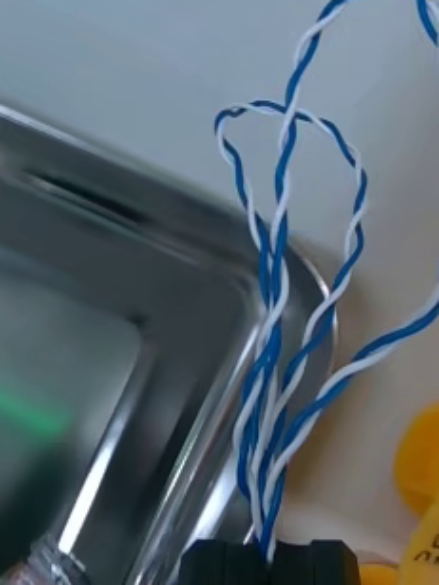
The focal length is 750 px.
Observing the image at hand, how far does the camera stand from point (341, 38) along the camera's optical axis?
0.755ft

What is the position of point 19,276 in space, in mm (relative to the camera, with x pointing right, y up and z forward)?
(-69, 6, 266)

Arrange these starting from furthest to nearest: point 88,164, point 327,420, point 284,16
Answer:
1. point 327,420
2. point 88,164
3. point 284,16

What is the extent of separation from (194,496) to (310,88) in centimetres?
14.9

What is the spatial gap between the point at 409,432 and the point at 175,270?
98 mm

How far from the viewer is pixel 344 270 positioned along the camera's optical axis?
0.809 feet

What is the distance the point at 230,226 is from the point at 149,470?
0.095 meters

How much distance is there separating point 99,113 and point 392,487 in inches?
6.59

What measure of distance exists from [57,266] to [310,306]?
0.289 feet

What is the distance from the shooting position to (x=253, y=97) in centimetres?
23.9

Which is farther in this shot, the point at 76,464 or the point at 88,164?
the point at 76,464

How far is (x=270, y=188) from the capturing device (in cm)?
24.8

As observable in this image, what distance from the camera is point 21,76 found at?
24.6 centimetres

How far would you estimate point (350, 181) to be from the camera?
0.244m

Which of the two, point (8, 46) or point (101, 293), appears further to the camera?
point (101, 293)

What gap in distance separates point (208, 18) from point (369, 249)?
93mm

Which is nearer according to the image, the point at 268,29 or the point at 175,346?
the point at 268,29

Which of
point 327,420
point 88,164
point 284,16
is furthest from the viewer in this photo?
point 327,420

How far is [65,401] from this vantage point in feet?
0.912

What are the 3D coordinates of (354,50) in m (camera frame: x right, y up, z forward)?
(0.043, 0.077, 0.231)

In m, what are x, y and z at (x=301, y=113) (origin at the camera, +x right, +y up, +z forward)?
(0.027, 0.059, 0.239)

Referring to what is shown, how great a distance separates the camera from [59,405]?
0.279 meters

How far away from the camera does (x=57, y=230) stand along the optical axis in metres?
0.259
